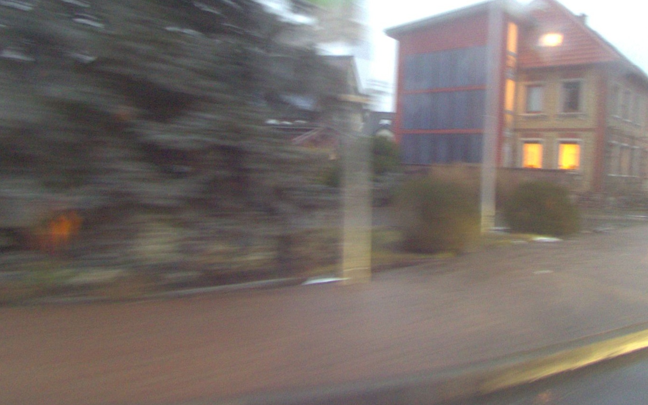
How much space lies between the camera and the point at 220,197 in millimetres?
7851

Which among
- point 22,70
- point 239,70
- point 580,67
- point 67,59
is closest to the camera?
point 22,70

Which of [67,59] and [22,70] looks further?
[67,59]

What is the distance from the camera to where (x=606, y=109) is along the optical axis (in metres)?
22.4

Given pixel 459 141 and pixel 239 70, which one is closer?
pixel 239 70

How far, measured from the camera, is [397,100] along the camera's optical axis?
27258mm

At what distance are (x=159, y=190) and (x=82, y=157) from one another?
3.94 feet

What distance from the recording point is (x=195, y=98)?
718 centimetres

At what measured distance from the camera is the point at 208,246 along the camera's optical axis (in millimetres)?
6887

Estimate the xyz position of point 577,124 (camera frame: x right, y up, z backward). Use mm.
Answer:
(12960, 3866, -23317)

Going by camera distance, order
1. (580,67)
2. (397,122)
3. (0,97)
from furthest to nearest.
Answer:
(397,122) > (580,67) > (0,97)

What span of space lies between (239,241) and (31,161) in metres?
2.96

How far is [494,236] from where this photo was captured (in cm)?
975

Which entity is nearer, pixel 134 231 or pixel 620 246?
pixel 134 231

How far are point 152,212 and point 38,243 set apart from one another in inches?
62.2

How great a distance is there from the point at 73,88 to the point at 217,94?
6.59 feet

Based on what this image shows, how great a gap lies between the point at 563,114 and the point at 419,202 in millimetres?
19505

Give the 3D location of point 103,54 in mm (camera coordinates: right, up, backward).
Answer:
(-2728, 1772, -5897)

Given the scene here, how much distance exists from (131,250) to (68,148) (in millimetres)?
1604

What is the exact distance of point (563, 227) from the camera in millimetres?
10721

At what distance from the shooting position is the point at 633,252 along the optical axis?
8.57 m

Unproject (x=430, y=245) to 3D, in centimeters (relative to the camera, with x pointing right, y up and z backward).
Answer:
(180, -70, -795)

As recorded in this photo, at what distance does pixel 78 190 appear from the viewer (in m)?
6.12
